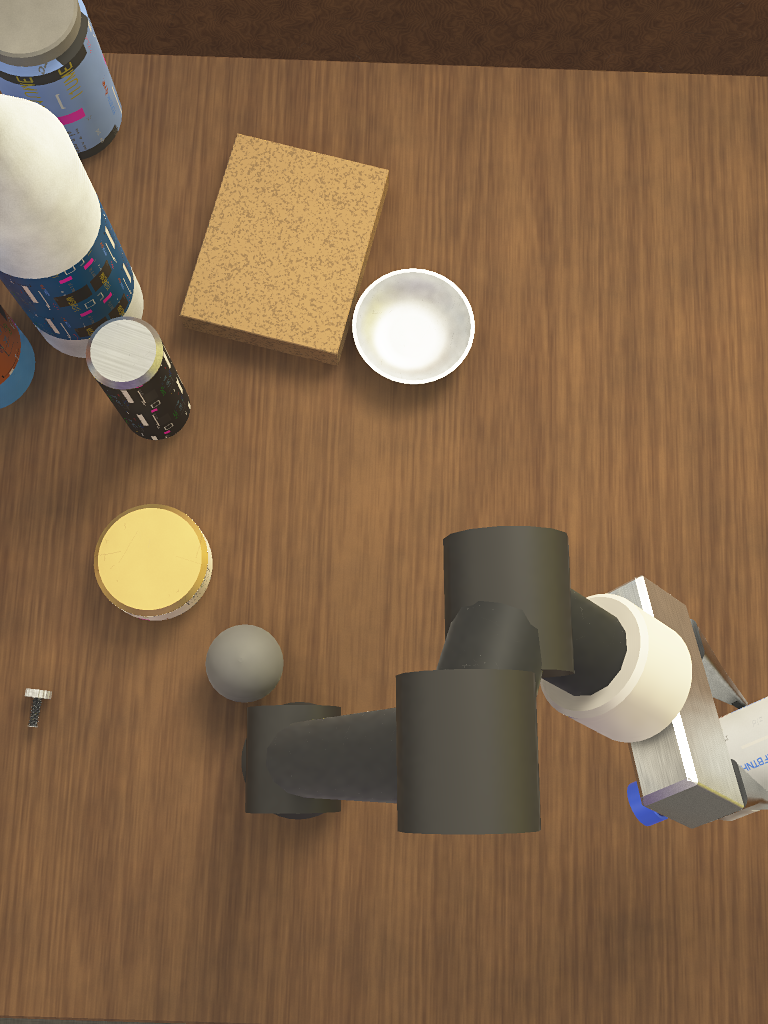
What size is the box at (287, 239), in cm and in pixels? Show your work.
Actual size ~ 16.7 cm
Opposite edges: (257, 345), (312, 151)
Size in pixels = sqrt((312 - 257)**2 + (345 - 151)**2) = 202 px
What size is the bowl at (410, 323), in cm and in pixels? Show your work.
Actual size ~ 9.5 cm
Opposite edges: (371, 284), (455, 368)
Size in pixels = sqrt((455 - 371)**2 + (368 - 284)**2) = 119 px
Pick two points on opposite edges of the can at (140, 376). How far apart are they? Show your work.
Actual size ~ 5.1 cm
Opposite edges: (106, 394), (171, 362)
Size in pixels = sqrt((171 - 106)**2 + (394 - 362)**2) = 72 px
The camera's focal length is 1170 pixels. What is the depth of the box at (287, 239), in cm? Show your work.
Distance = focal length * actual size / size in pixels = 1170 * 16.7 / 202 = 96.7 cm
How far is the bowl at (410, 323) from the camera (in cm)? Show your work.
Distance = focal length * actual size / size in pixels = 1170 * 9.5 / 119 = 93.4 cm
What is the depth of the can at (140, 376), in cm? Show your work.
Distance = focal length * actual size / size in pixels = 1170 * 5.1 / 72 = 82.9 cm
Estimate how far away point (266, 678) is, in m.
0.84
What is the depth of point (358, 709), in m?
0.88
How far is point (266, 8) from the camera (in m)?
1.37
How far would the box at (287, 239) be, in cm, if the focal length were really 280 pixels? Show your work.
Distance = focal length * actual size / size in pixels = 280 * 16.7 / 202 = 23.1 cm
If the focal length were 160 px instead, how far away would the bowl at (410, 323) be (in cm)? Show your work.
Distance = focal length * actual size / size in pixels = 160 * 9.5 / 119 = 12.8 cm
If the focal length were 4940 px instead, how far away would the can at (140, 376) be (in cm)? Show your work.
Distance = focal length * actual size / size in pixels = 4940 * 5.1 / 72 = 349.9 cm
